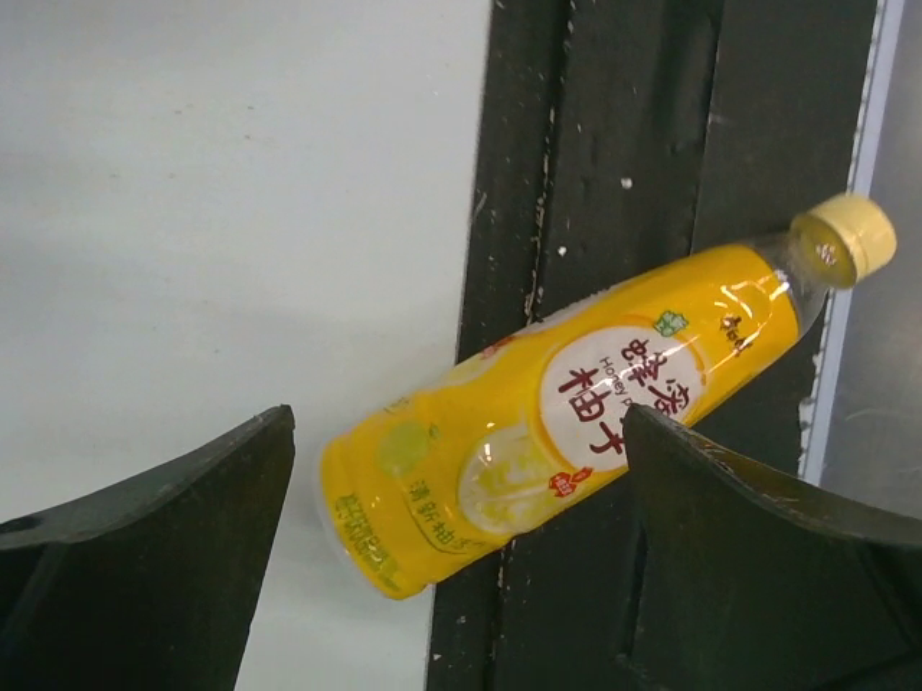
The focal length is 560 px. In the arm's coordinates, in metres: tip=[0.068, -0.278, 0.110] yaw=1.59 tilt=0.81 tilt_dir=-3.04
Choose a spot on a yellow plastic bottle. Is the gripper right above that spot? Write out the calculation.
Yellow plastic bottle: pixel (562, 419)
Spot straight below the gripper: (470, 394)
Error right in the picture ≈ 0.030 m
Error up in the picture ≈ -0.008 m
Picture right, in the arm's axes = (cos(yaw), sin(yaw)) = (cos(1.59), sin(1.59)) = (-0.019, 1.000)
Picture up, in the arm's axes = (-sin(yaw), cos(yaw)) = (-1.000, -0.019)
Move = error right * picture right + error up * picture up = 0.030 * (-0.019, 1.000) + (-0.008) * (-1.000, -0.019) = (0.007, 0.030) m
New position = tip + move = (0.068, -0.278) + (0.007, 0.030) = (0.075, -0.248) m
Length of the move = sqrt(0.007^2 + 0.030^2) = 0.031 m
Lined up (within 0.02 m)? 0.031 >= 0.02, so no
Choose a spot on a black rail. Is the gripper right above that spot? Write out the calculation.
Black rail: pixel (605, 144)
Spot straight below the gripper: (470, 394)
Error right in the picture ≈ 0.052 m
Error up in the picture ≈ 0.096 m
Picture right, in the arm's axes = (cos(yaw), sin(yaw)) = (cos(1.59), sin(1.59)) = (-0.019, 1.000)
Picture up, in the arm's axes = (-sin(yaw), cos(yaw)) = (-1.000, -0.019)
Move = error right * picture right + error up * picture up = 0.052 * (-0.019, 1.000) + 0.096 * (-1.000, -0.019) = (-0.097, 0.050) m
New position = tip + move = (0.068, -0.278) + (-0.097, 0.050) = (-0.029, -0.228) m
Length of the move = sqrt((-0.097)^2 + 0.050^2) = 0.109 m
Lined up (within 0.02 m)? 0.109 >= 0.02, so no
